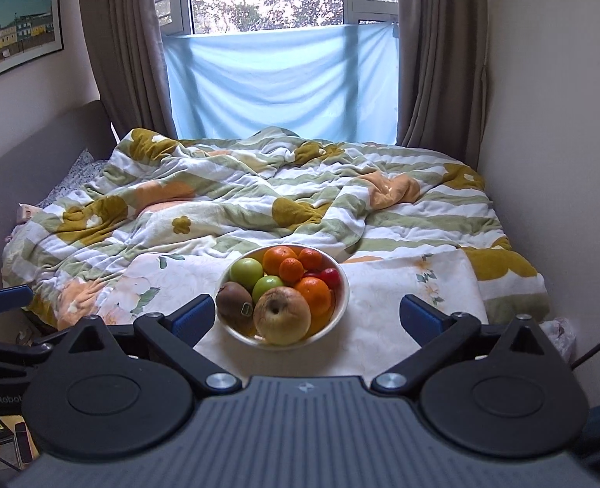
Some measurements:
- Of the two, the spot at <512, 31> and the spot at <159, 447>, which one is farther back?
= spot at <512, 31>
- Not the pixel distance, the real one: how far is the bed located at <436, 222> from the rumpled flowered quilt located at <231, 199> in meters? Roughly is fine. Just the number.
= 0.67
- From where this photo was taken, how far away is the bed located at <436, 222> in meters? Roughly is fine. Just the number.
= 0.84
